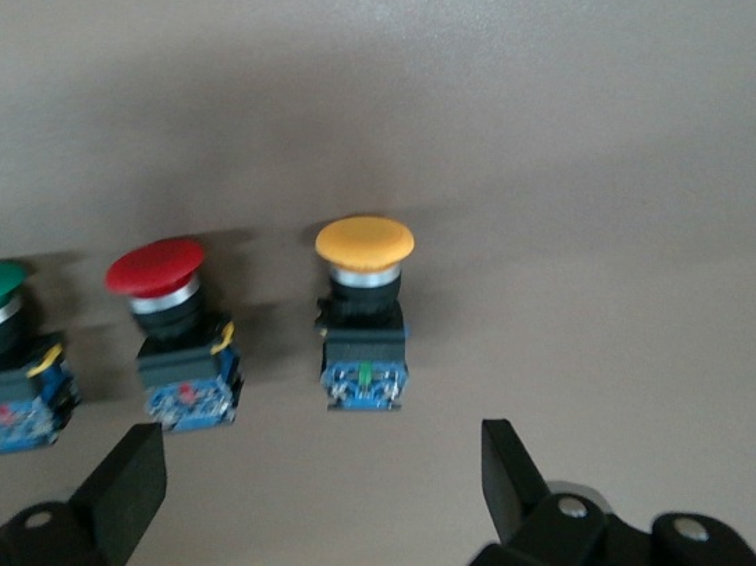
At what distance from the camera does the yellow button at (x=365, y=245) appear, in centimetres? 21.1 centimetres
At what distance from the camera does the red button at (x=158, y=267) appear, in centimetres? 21.2 centimetres
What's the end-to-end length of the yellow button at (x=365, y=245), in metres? 0.039 metres
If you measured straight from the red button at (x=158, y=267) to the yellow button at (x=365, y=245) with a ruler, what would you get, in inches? 3.2 inches
